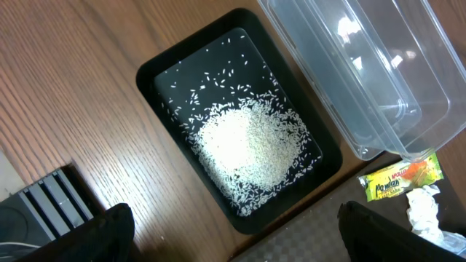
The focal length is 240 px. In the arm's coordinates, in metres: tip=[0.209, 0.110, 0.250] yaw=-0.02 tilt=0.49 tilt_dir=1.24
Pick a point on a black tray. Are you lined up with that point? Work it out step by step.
Black tray: at (164, 71)
Where the gripper would land: (205, 156)
Gap right in the picture: about -0.060 m
Gap up in the picture: about 0.121 m
Picture right, in the arm's axes = (cos(yaw), sin(yaw)) = (cos(-0.02), sin(-0.02)) = (1.000, -0.020)
Picture up, in the arm's axes = (-sin(yaw), cos(yaw)) = (0.020, 1.000)
Move = gap right * picture right + gap up * picture up = -0.060 * (1.000, -0.020) + 0.121 * (0.020, 1.000) = (-0.058, 0.122) m
Goal = tip + move = (0.209, 0.110) + (-0.058, 0.122) = (0.151, 0.232) m
Distance to move = sqrt((-0.058)^2 + 0.122^2) = 0.135 m
Lined up (within 0.02 m)? 0.135 >= 0.02, so no
